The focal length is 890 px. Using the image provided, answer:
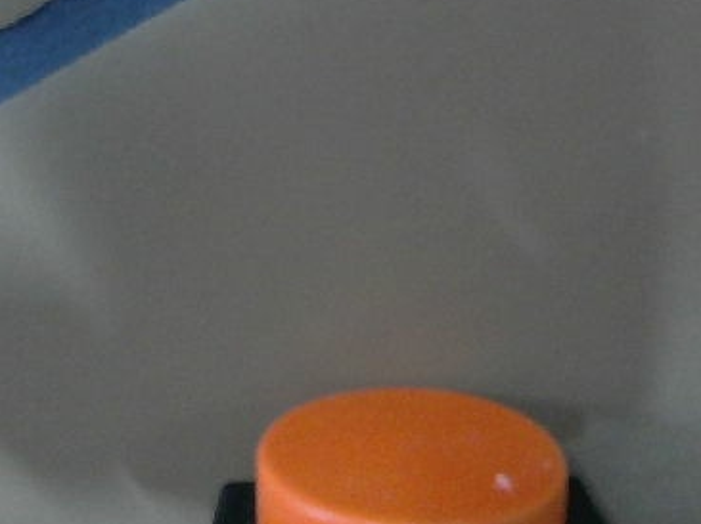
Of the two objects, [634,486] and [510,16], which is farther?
[634,486]

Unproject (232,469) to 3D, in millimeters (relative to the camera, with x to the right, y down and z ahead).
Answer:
(-21, 37, 162)

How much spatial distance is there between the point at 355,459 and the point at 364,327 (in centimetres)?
2.7

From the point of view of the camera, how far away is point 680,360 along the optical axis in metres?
0.161

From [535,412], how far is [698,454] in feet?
0.104

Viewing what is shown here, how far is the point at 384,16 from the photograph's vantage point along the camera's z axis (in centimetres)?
14.3

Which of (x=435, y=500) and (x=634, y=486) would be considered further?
(x=634, y=486)

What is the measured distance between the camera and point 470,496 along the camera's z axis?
129 millimetres

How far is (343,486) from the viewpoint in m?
0.131

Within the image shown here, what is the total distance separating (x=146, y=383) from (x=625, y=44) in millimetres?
100

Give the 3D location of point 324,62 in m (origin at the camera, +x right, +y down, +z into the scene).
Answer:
(-0.004, -0.033, 0.144)

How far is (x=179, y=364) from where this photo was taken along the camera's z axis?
156 millimetres

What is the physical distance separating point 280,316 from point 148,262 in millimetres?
24

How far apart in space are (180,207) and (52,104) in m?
0.027

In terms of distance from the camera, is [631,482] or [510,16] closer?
[510,16]

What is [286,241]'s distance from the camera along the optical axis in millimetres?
152

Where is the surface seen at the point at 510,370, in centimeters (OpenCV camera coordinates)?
(2.8, 1.9, 16.0)

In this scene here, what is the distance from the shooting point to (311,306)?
155 mm

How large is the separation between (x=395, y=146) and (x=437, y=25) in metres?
0.021

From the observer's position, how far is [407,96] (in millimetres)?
146

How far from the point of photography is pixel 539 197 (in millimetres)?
152
